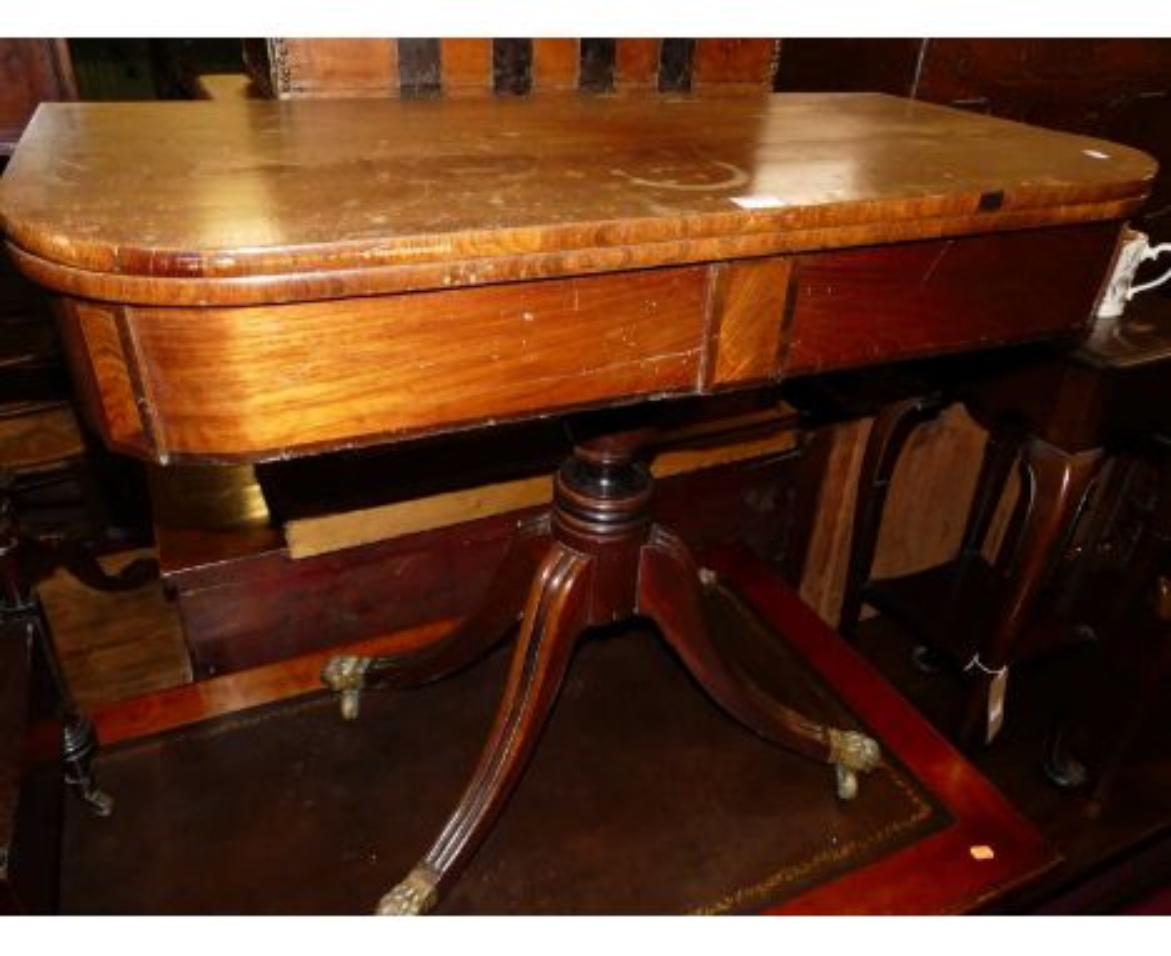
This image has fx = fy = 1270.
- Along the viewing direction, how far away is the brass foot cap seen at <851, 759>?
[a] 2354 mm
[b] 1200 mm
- b
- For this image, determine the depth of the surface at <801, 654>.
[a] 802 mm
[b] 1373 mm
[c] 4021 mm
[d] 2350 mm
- b
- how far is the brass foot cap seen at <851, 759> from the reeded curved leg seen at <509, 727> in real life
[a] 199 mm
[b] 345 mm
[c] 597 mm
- b
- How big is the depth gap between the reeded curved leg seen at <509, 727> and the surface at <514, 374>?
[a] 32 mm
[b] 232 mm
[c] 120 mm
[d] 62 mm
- b
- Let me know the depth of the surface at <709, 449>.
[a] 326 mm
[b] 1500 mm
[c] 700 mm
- b
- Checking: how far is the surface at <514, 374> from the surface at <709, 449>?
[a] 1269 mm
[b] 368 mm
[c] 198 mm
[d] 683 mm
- d
